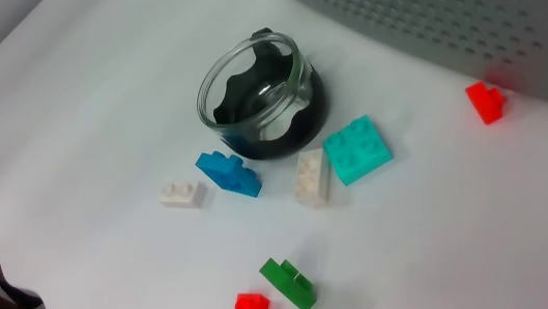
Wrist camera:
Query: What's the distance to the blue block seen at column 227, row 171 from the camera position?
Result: It's about 38.4 cm away.
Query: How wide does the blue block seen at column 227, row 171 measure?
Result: 3.9 cm or so.
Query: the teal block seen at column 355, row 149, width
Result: I'd estimate 3.2 cm.
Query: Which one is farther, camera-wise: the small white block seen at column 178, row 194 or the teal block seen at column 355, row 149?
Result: The small white block, by depth.
